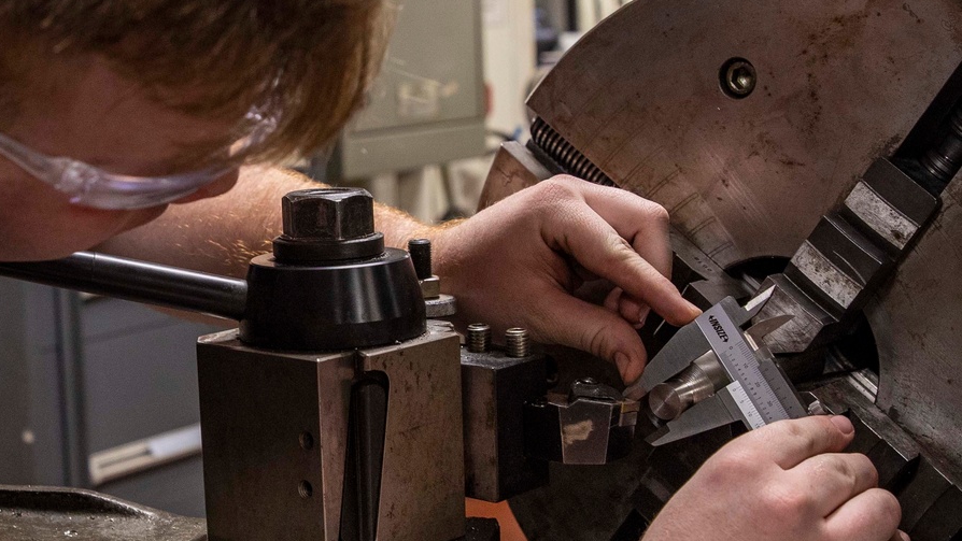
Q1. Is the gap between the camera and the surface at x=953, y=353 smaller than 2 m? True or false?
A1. true

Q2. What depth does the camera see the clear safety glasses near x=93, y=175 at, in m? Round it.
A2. 0.82 m

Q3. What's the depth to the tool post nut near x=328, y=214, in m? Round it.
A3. 0.92 m

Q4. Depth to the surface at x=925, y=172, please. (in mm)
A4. 913 mm

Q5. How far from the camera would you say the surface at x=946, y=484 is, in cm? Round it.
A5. 90 cm

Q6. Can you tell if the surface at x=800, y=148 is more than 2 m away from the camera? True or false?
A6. false

